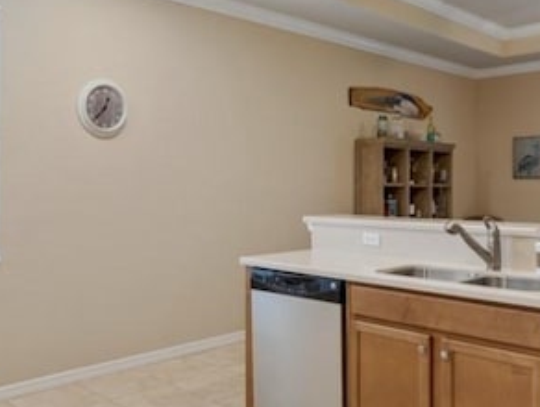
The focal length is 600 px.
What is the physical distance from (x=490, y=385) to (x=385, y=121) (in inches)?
163

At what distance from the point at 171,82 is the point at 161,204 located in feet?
3.01

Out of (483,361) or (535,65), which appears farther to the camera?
(535,65)

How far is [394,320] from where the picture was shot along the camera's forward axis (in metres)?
2.70

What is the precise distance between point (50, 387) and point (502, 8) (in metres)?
5.15

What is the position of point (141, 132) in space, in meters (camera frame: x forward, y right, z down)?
(4.23, -0.93, -0.52)

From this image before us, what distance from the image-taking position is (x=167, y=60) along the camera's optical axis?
439 cm

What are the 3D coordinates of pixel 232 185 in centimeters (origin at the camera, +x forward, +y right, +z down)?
(488, -32, -15)

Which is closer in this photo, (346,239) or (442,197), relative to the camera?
(346,239)

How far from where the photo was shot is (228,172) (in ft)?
15.9

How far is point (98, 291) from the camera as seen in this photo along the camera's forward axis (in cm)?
403

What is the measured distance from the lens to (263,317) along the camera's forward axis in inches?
126

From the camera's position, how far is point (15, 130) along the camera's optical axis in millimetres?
3579

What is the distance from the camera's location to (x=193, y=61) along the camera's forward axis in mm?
4565

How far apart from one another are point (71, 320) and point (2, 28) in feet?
6.24

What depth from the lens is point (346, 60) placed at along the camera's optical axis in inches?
233

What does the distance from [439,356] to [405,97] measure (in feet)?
14.6

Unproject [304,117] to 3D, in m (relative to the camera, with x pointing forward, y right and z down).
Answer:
(5.50, 0.30, -0.80)

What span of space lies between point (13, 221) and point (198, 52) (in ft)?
6.33

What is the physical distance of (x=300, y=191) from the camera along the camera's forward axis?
5.49 metres

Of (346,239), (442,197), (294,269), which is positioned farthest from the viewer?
(442,197)

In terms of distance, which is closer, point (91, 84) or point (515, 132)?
point (91, 84)

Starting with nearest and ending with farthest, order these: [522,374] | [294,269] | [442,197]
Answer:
[522,374] → [294,269] → [442,197]
